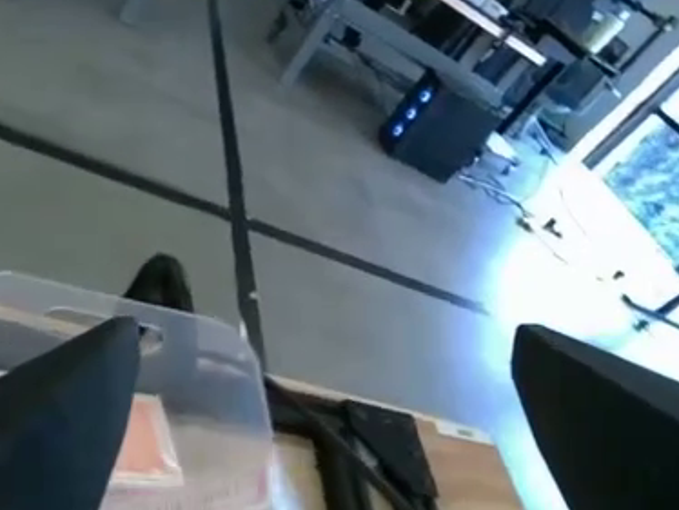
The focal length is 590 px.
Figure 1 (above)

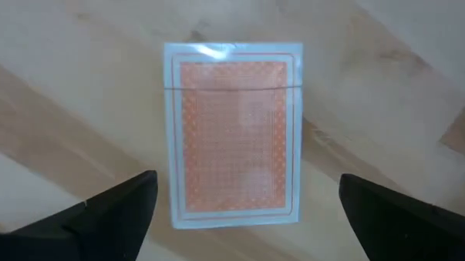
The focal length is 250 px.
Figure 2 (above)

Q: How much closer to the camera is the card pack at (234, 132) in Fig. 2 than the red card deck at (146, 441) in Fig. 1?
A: 0.188 meters.
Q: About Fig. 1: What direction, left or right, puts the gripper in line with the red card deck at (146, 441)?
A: Left.
